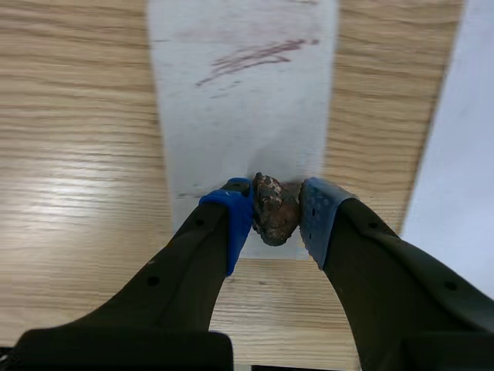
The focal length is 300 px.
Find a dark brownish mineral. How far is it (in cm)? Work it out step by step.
Position in the image: (276, 209)
Opposite edges: (254, 209), (299, 209)
Apparent size = 299 - 254 = 45 px
True size ≈ 2.0 cm
Depth = focal length × true size / apparent size = 300 × 2.0 / 45 = 13.3 cm
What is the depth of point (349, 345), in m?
0.174
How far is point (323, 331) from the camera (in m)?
0.170
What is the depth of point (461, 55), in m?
0.105
